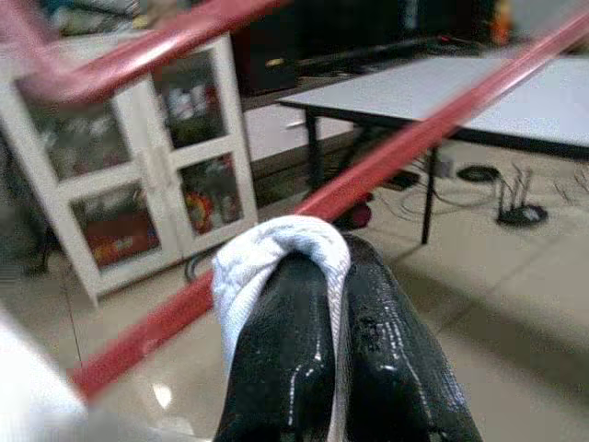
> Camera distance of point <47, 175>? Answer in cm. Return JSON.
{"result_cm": 116}
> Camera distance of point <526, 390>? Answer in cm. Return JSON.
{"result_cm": 88}
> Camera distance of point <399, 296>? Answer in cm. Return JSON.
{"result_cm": 7}
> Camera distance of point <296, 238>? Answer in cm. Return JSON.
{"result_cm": 8}
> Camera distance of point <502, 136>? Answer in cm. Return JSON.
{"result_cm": 54}
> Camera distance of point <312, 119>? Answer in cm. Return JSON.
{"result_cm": 92}
